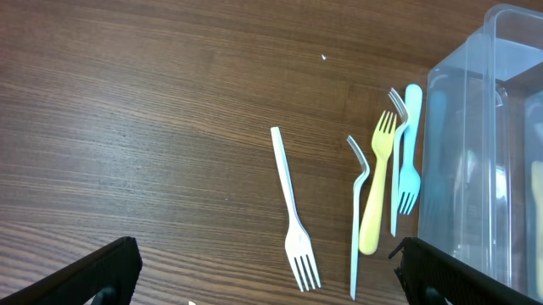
Tell me the sideways offset of the white fork at x=299, y=249 relative to the end effector.
(1) left by 2.8 centimeters
(2) right by 2.8 centimeters
2
How far is the yellow fork at x=383, y=134 in front of your fingers, counting only the direction they point?
(1) 211.5 centimeters
(2) 47.3 centimeters
(3) 22.4 centimeters
(4) 100.1 centimeters
3
what's the side-to-side gap from the fingers to the yellow fork at x=383, y=134
(1) right by 12.9 centimeters
(2) left by 12.9 centimeters
1
How deep is the white fork at x=299, y=249 relative to the fingertips, in the gripper's pointing direction?
(1) 13.6 centimeters
(2) 7.0 centimeters
1
